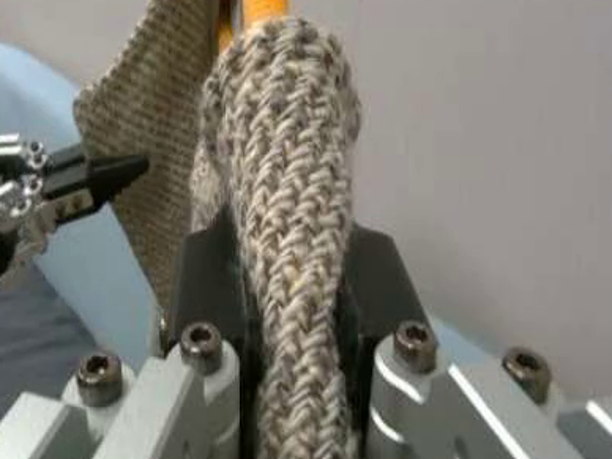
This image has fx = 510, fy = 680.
Does the camera see the spot at (391,406) from a shorter distance than the spot at (297,108)? Answer: Yep
How much is the distance from the spot at (98,240) to the spot at (391,406)? Answer: 991 mm
The spot at (297,108) to the spot at (142,319), how far? Answer: 878 mm
What's the distance to the spot at (470,319) from the camera position? Answer: 698 mm
i need the depth for the spot at (98,240) Answer: 985 mm
What distance is the spot at (459,147) from the camera at? Answer: 654 mm
